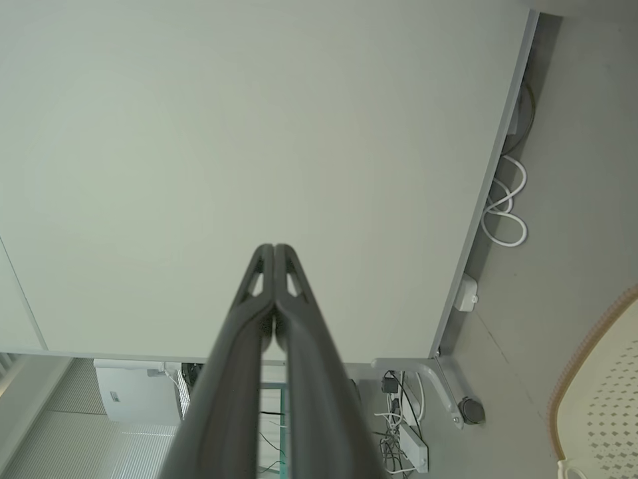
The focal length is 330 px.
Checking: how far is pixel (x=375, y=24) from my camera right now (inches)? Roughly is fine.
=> approx. 23 inches
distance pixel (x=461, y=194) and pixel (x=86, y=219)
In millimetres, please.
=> approx. 876 millimetres
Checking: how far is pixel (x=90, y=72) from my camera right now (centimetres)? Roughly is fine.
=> approx. 57 centimetres
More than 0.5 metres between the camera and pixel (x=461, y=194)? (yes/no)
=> yes
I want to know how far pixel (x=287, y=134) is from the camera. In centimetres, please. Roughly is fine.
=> approx. 67 centimetres
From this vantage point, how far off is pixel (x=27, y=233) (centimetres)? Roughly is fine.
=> approx. 70 centimetres
